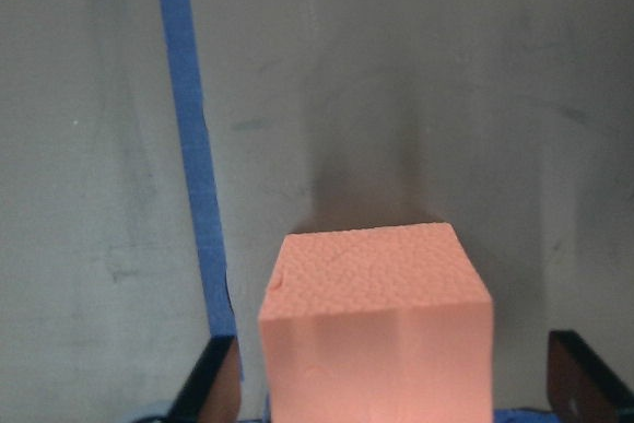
Query: in gripper frame, up/down to the orange block? I need it in cm. Positive means down.
Result: -2.4
Query: How far left or right of the fingertips is the orange block? I need it in cm. Positive means right.
Result: -0.5
